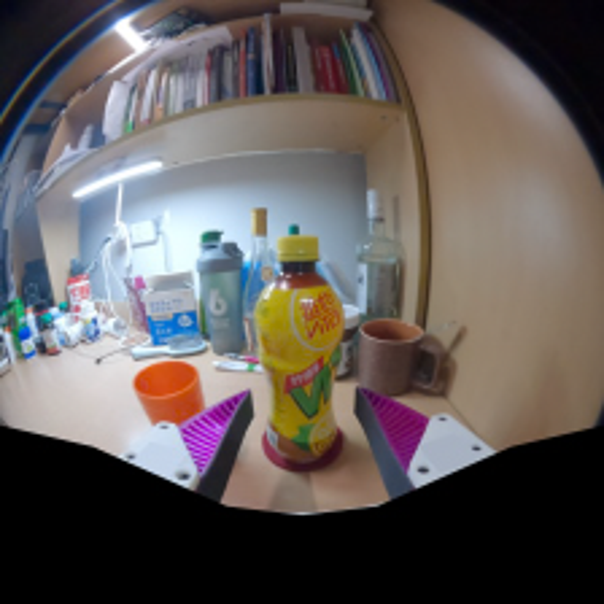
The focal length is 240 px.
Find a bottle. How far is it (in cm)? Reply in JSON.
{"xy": [297, 316], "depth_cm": 13.8}
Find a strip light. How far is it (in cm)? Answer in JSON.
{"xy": [149, 165], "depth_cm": 36.2}
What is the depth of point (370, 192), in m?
0.385
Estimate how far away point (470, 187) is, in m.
0.211
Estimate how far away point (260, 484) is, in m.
0.175
